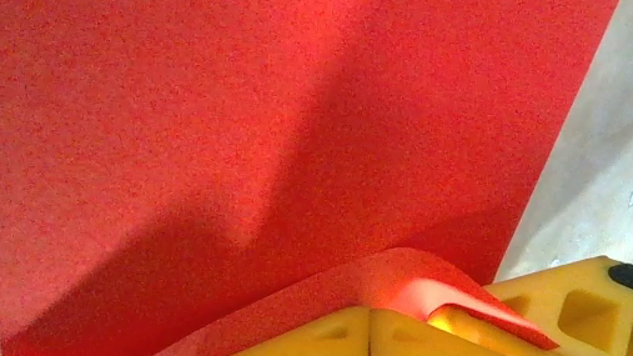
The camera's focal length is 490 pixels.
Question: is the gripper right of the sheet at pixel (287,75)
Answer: yes

